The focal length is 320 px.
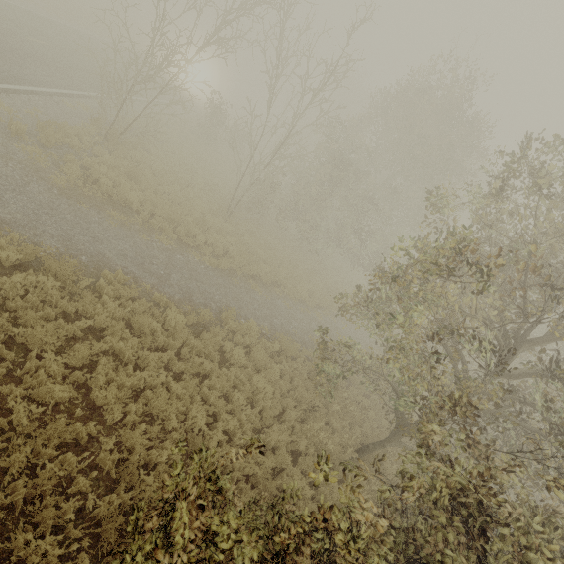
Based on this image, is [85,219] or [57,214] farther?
[85,219]

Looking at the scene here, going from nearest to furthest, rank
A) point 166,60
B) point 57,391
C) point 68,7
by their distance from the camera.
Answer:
point 57,391 < point 166,60 < point 68,7

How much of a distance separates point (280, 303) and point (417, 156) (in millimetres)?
12678

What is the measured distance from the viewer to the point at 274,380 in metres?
11.0

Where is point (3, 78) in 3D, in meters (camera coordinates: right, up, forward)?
(-10.73, 7.82, 11.90)

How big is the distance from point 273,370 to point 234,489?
586 cm

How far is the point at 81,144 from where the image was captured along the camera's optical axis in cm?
1218

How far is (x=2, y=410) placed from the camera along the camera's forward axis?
5.42 metres

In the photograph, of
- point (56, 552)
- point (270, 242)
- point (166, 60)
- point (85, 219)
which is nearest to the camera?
point (56, 552)

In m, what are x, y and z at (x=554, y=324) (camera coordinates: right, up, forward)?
(4.83, -0.75, 5.79)

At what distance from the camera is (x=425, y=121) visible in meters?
19.9

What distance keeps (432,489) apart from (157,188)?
14.9 meters

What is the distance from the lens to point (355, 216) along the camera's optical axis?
2129cm

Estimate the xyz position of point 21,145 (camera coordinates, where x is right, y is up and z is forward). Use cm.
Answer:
(-855, 445, 1012)

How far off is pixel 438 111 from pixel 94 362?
21.8 meters

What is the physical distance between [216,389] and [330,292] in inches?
554

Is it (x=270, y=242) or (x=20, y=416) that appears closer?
(x=20, y=416)

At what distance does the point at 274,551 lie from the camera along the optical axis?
4.05 m

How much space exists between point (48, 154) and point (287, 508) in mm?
13070

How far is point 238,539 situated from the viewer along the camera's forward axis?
3.31 metres

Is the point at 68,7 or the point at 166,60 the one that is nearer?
the point at 166,60

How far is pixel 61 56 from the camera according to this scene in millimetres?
17060
